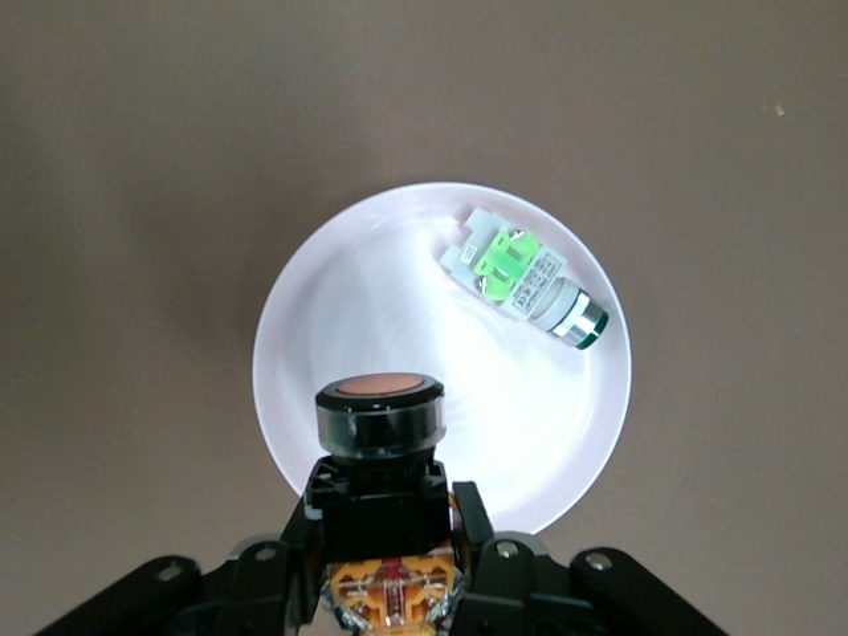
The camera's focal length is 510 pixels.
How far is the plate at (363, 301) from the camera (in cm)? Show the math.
Physical span ≈ 18.3 cm
Edge pixels: (261, 316), (630, 383)
Apparent span = √((630 − 261)² + (383 − 316)²) = 375 px
Distance = focal length × physical span ÷ apparent span = 510 × 18.3 ÷ 375 = 24.9 cm
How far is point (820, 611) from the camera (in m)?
0.289
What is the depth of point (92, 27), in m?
0.246
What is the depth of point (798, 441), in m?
0.282
